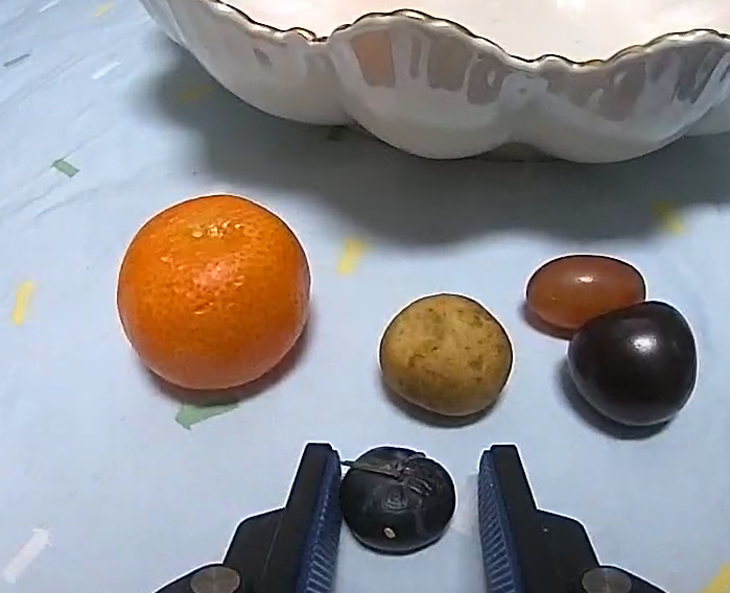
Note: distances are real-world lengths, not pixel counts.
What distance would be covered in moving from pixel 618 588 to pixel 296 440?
79mm

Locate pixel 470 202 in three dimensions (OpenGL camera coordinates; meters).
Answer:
(0.031, 0.028, -0.185)

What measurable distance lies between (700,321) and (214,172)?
15.2 cm

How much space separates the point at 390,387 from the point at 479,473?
3.2 centimetres

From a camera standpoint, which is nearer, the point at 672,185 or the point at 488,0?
the point at 672,185

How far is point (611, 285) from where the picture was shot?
143 mm

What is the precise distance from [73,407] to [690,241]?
0.174m

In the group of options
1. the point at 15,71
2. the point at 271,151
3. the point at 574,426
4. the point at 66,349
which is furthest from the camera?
the point at 15,71

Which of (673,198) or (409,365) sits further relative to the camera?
(673,198)

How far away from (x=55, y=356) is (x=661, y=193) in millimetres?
183

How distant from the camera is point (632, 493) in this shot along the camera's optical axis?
122 millimetres

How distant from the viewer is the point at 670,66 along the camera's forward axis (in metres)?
0.121

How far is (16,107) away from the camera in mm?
239

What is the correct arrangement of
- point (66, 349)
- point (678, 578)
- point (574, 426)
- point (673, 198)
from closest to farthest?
1. point (678, 578)
2. point (574, 426)
3. point (66, 349)
4. point (673, 198)

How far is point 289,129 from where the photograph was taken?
0.702 ft

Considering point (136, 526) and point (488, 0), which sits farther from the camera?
point (488, 0)

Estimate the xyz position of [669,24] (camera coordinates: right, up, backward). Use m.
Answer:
(0.137, 0.125, -0.250)

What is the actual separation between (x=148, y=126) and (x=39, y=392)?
0.372ft

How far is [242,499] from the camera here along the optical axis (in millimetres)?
127

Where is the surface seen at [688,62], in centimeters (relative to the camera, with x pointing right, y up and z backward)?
(6.9, 5.1, -12.0)

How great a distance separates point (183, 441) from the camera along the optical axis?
137mm

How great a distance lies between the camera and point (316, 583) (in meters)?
0.095

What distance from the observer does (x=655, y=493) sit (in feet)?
0.398
